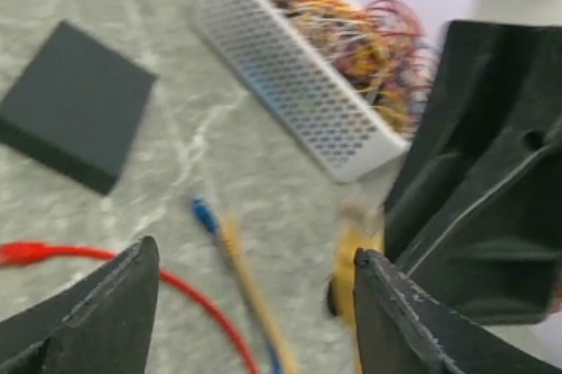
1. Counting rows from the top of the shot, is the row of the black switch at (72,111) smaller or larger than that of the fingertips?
The row number is smaller for the black switch at (72,111).
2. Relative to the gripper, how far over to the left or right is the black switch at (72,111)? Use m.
Approximately 0.158 metres left.
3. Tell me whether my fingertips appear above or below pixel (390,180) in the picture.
The fingertips appear below pixel (390,180) in the picture.
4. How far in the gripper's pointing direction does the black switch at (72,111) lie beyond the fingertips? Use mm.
About 261 millimetres, forward only.
